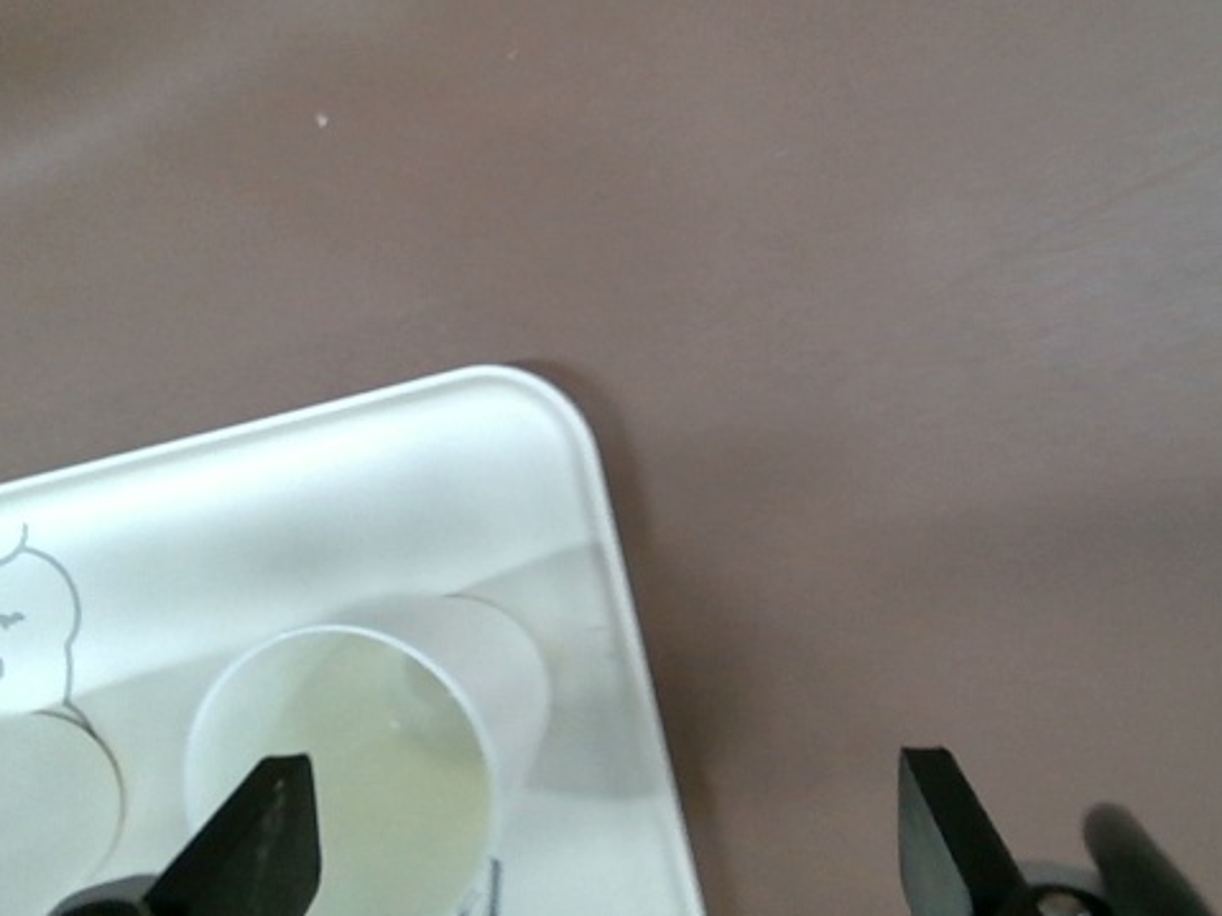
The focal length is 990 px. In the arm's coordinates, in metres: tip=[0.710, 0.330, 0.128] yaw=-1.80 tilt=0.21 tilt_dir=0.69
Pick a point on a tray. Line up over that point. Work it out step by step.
Tray: at (141, 567)
Where the gripper would land: (706, 610)
Error right in the image: about -0.183 m
Error up in the image: about 0.012 m
Image right, in the arm's axes = (cos(yaw), sin(yaw)) = (cos(-1.80), sin(-1.80)) = (-0.227, -0.974)
Image up, in the arm's axes = (-sin(yaw), cos(yaw)) = (0.974, -0.227)
Move = error right * image right + error up * image up = -0.183 * (-0.227, -0.974) + 0.012 * (0.974, -0.227) = (0.053, 0.176) m
Target = tip + move = (0.710, 0.330) + (0.053, 0.176) = (0.763, 0.506) m
Distance to move = sqrt(0.053^2 + 0.176^2) = 0.184 m
Lined up before moving (within 0.02 m)? 0.184 >= 0.02, so no
